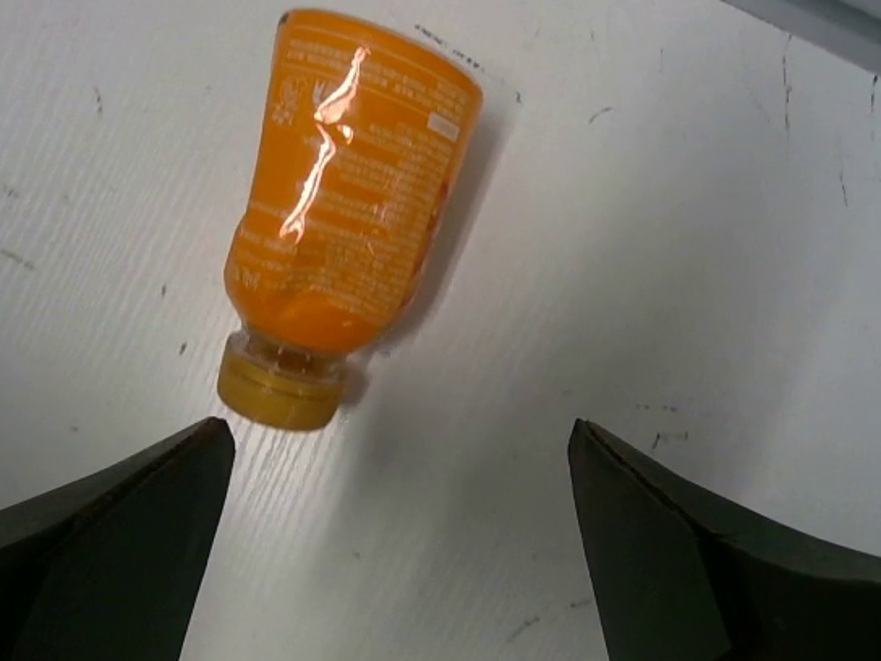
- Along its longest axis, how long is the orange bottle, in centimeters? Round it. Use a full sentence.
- The estimate for the length of the orange bottle is 11 cm.
